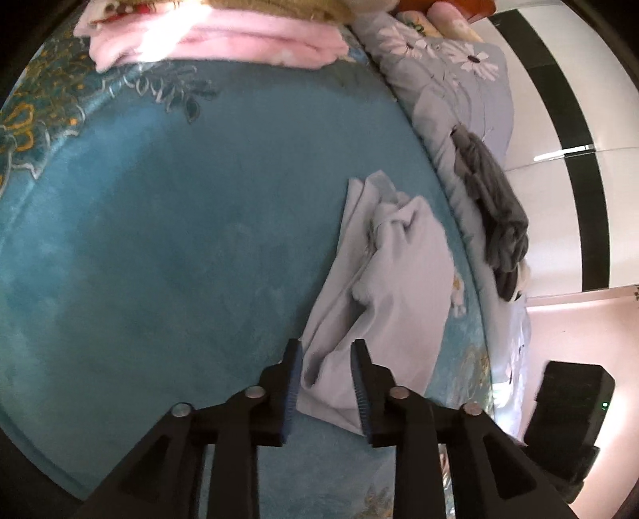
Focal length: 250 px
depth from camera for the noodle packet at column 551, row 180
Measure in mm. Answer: not visible
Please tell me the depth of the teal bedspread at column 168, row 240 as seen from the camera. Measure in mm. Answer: 134
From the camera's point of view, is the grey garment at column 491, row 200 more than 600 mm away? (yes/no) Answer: no
